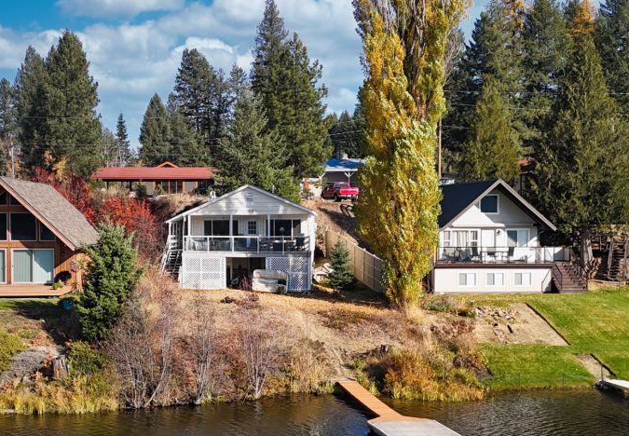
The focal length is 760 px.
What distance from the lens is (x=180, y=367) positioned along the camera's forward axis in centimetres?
3212

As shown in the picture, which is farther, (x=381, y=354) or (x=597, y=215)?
(x=597, y=215)

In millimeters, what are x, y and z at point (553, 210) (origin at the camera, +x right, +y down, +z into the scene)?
(15695, -472, 52599)

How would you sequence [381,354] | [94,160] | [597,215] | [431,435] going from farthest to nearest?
[94,160] > [597,215] > [381,354] > [431,435]

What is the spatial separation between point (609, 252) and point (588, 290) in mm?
6337

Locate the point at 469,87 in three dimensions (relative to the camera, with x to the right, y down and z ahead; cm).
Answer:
(1366, -1165, 7049)

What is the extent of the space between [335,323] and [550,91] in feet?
148

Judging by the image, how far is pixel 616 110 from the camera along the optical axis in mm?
54419

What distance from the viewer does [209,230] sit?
48499 millimetres

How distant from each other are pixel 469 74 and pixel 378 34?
30.3 metres

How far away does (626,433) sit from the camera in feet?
96.4

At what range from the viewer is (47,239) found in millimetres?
42721

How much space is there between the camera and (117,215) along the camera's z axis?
52.8 m

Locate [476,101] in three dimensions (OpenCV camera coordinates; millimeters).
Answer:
(13984, -10154, 68834)

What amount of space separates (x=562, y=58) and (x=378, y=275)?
124ft

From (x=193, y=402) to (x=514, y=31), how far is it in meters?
63.5

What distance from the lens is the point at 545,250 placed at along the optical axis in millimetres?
49735

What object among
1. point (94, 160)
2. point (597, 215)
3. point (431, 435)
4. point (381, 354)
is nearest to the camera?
point (431, 435)

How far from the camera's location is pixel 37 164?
77.0 metres

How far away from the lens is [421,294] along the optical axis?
43208 mm

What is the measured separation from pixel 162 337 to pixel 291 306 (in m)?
10.4

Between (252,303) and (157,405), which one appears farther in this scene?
(252,303)
